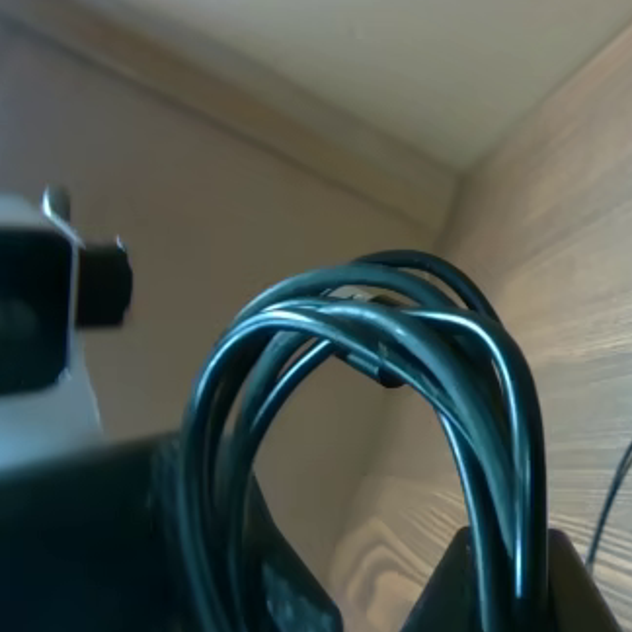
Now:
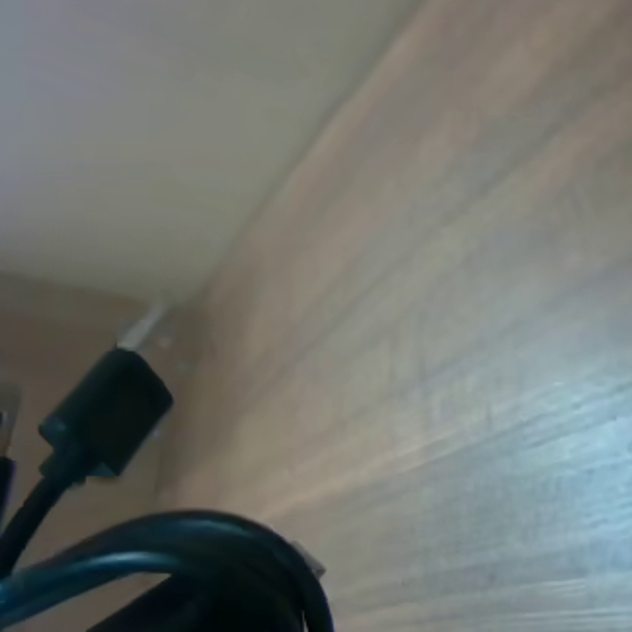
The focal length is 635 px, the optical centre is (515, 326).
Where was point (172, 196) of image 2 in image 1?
[490, 52]
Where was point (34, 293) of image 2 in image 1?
[349, 129]
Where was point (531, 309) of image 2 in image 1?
out of view
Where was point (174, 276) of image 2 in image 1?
[465, 137]
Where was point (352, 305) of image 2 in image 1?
out of view
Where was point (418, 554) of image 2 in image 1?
out of view
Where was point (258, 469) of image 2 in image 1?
[518, 321]
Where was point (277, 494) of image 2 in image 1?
[536, 346]
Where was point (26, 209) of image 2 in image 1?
[365, 46]
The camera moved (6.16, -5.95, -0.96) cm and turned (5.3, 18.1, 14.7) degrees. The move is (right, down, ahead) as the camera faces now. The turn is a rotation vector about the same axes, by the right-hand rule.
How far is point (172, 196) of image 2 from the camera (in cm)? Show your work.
Match in image 1: (490, 52)
Lens distortion: small
Corrected for the turn = (490, 52) rotated by (-5.3, -18.1, -14.7) degrees = (219, 142)
Shift in y = 142 - 196 = -54 px
Pixels from centre = 142 - 326 = -184 px
Depth = (focal length * move down - pixels from centre * move ahead) / shift = (635 * (-5.95) - (-184) * (-0.96)) / (-54) = (-3778.25 - 176.64) / (-54) = -3954.89 / (-54) = 73.2 cm
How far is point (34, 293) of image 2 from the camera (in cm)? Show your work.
Match in image 1: (349, 129)
Lens distortion: too large to triangulate
Depth by eye: about 85.8 cm
